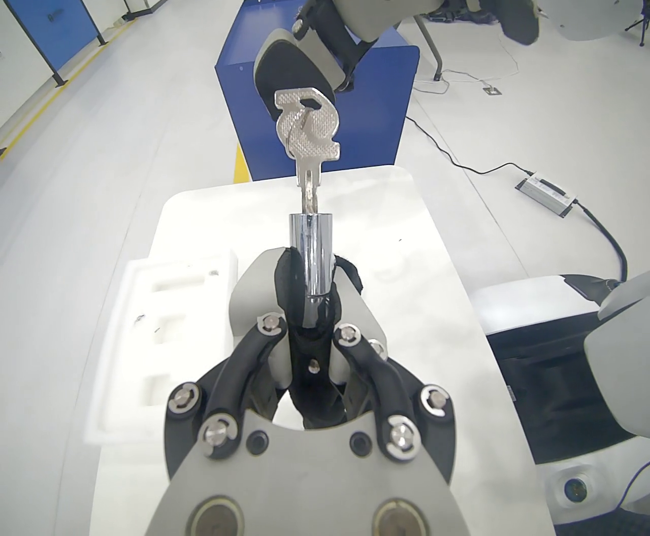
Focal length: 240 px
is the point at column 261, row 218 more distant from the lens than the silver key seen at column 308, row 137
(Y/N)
Y.

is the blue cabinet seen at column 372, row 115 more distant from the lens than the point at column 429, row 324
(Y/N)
Y.

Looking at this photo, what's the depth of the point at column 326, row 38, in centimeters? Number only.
13.8

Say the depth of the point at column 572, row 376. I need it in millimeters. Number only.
554

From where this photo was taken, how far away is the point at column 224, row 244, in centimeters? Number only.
50.2

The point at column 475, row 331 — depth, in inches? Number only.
14.8

